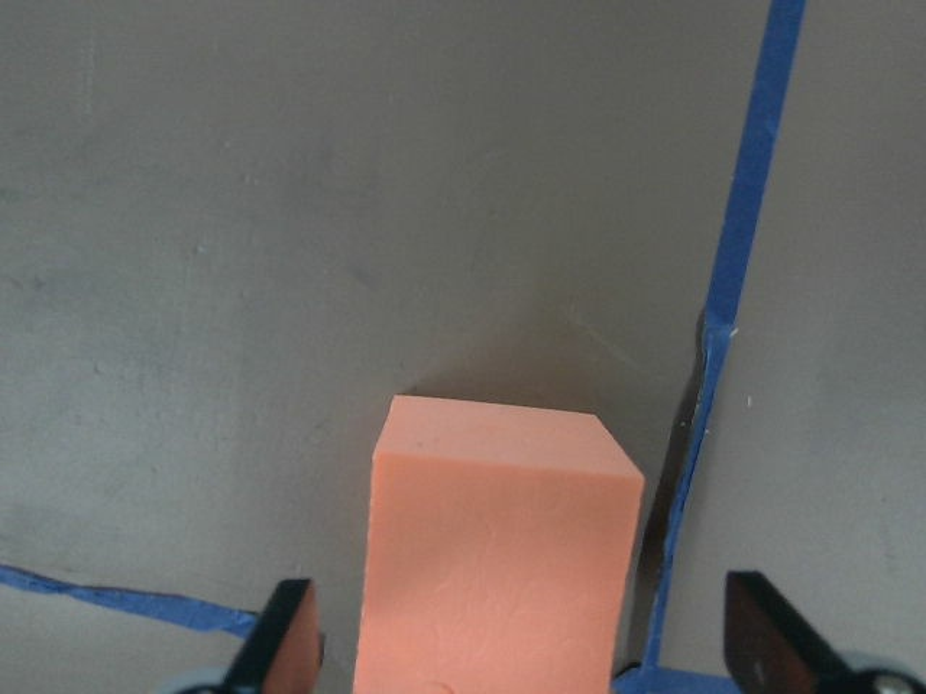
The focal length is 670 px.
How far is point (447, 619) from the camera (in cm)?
15.1
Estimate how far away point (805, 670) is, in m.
0.110
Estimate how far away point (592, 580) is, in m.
0.150
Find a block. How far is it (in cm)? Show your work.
Position in the image: (499, 566)
Opposite edges: (368, 543), (630, 565)
Span in the image = sqrt((630 - 368)**2 + (565 - 543)**2) = 263 px
True span ~ 5.9 cm
Distance from the camera = focal length * true span / span in the image = 670 * 5.9 / 263 = 15.0 cm
